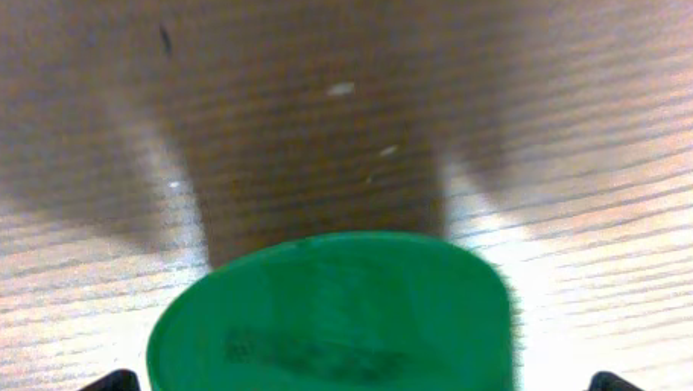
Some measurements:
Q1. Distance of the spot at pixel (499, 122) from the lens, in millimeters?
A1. approx. 114mm

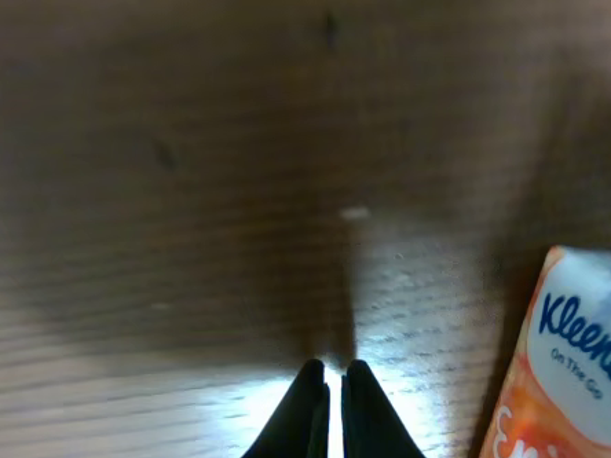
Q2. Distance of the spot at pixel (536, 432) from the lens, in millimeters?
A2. approx. 87mm

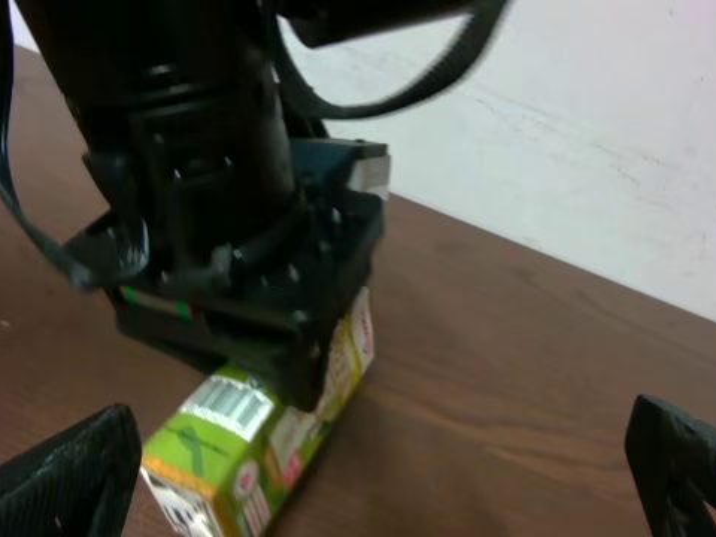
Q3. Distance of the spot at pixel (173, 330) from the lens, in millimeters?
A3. approx. 164mm

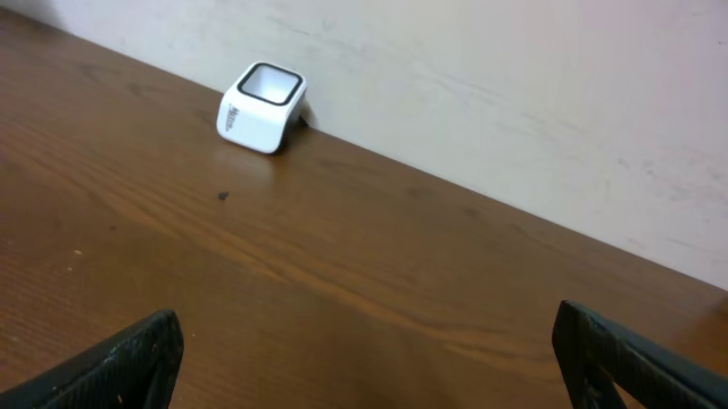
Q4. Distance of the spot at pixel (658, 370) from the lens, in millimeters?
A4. approx. 62mm

